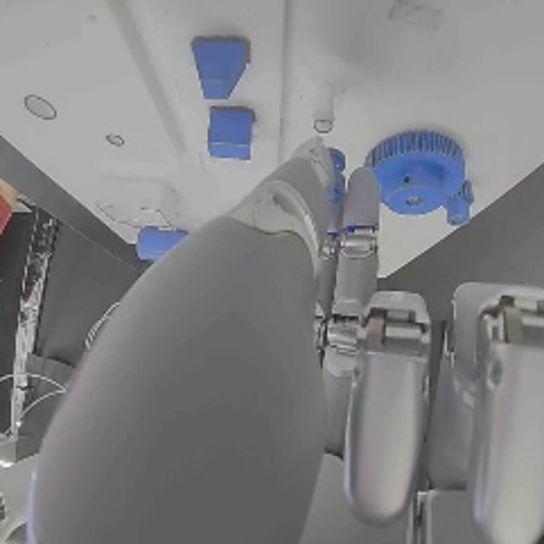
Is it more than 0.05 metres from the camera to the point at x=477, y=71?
yes
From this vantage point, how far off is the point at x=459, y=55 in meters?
0.104 metres
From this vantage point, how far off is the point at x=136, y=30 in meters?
0.111 metres
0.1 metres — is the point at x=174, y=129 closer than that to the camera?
no
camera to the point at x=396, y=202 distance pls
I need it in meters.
0.175 metres
